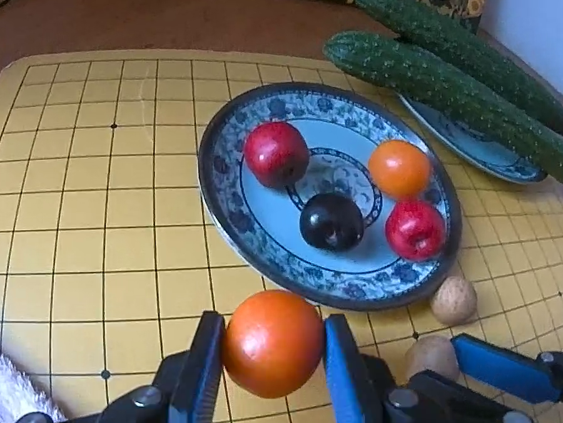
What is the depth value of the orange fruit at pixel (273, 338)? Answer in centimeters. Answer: 10 cm
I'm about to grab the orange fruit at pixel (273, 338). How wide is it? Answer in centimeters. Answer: 3 cm
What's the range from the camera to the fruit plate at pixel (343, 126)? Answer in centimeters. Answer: 23 cm
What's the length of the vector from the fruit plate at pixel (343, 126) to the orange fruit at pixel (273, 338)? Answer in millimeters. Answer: 167 mm
